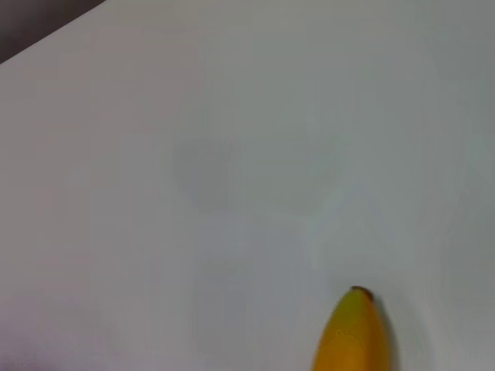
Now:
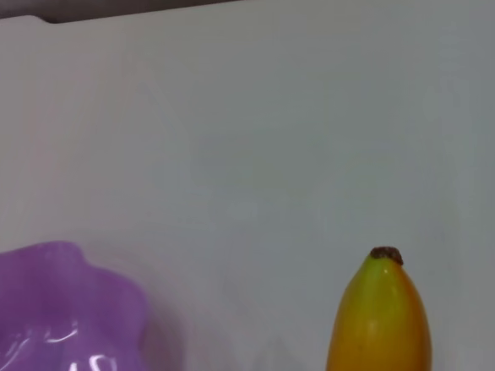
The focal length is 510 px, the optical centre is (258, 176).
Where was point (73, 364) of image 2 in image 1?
out of view
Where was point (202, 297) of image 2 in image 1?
[84, 350]
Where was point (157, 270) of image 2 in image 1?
[39, 342]
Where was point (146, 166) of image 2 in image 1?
[5, 243]
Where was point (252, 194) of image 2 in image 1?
[105, 230]
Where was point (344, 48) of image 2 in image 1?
[150, 53]
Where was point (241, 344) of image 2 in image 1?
out of view
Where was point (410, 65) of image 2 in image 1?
[209, 46]
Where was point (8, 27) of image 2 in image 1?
out of view
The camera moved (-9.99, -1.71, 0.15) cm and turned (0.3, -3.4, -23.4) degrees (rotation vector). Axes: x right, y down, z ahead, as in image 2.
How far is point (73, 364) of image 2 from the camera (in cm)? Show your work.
Same point in image 1: out of view, so can't triangulate
Estimated depth: about 35.0 cm
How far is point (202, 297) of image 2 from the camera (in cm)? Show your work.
Same point in image 1: (84, 350)
Lens distortion: small
Without the rotation = (84, 350) rotated by (-0.3, 3.4, 23.4) degrees = (62, 273)
Shift in x = 62 - 202 = -140 px
Pixels from centre = 62 - 258 = -196 px
Depth = (focal length * move right - pixels from centre * move ahead) / shift = (510 * (-9.99) - (-196) * 0.15) / (-140) = (-5094.9 - (-29.4)) / (-140) = -5065.5 / (-140) = 36.2 cm
